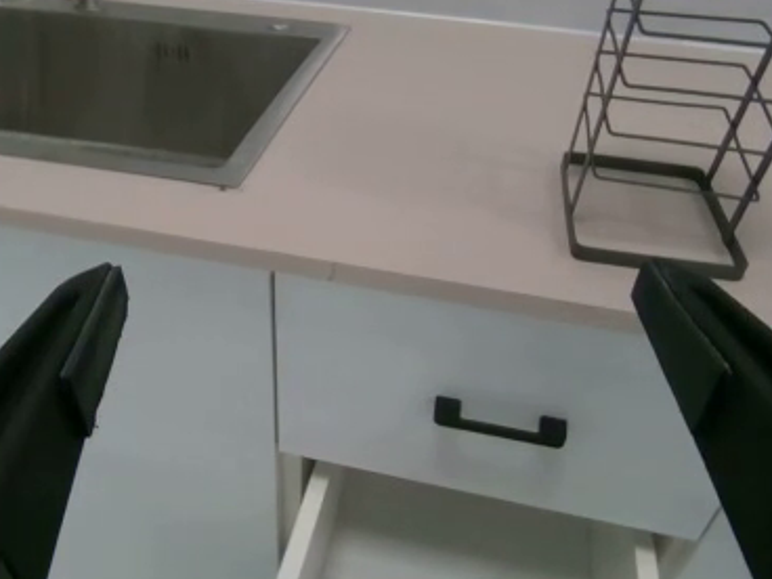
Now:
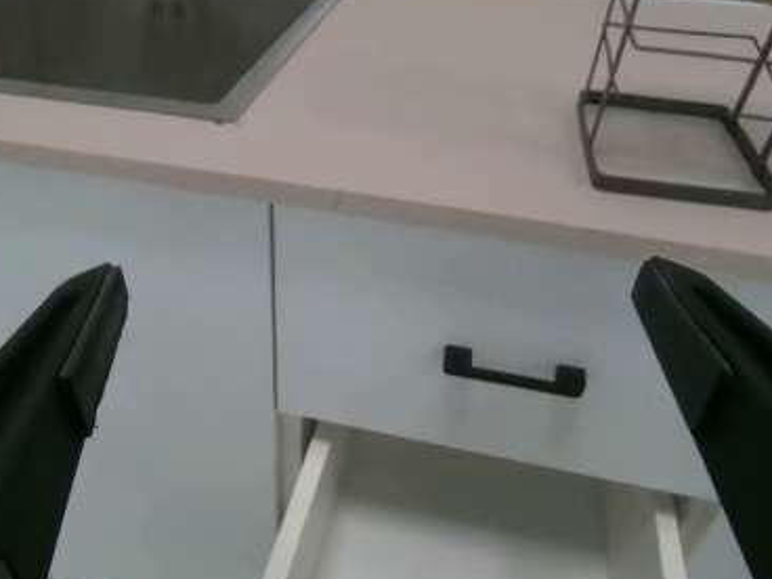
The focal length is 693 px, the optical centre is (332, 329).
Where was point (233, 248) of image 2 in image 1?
[237, 308]
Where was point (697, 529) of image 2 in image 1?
[675, 564]
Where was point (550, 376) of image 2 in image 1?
[534, 427]
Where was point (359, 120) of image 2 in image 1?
[355, 185]
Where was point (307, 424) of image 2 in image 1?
[306, 463]
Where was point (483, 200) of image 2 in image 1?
[469, 271]
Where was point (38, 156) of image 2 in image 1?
[55, 225]
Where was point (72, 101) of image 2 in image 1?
[84, 166]
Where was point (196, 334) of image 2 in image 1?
[201, 382]
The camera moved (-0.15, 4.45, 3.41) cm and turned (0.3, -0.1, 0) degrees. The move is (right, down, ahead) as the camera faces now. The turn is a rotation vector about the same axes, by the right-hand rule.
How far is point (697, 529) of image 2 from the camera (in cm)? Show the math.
Same point in image 1: (675, 564)
Lens distortion: small
Without the rotation = (675, 564) rotated by (-0.3, 0.1, 0) degrees = (677, 568)
Parallax in y = 568 - 529 = 39 px
Pixels from centre = 568 - 329 = 239 px
Depth = (focal length · move down - pixels from centre · move ahead) / parallax = (693 · 4.45 - 239 · 3.41) / 39 = (3083.85 - 814.99) / 39 = 2268.86 / 39 = 58.2 cm
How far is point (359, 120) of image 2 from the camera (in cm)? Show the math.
Same point in image 1: (355, 185)
Lens distortion: small
Without the rotation = (355, 185) rotated by (-0.3, 0.1, 0) degrees = (356, 189)
Parallax in y = 189 - 120 = 69 px
Pixels from centre = 189 - 329 = -140 px
Depth = (focal length · move down - pixels from centre · move ahead) / parallax = (693 · 4.45 - (-140) · 3.41) / 69 = (3083.85 - (-477.4)) / 69 = 3561.25 / 69 = 51.6 cm
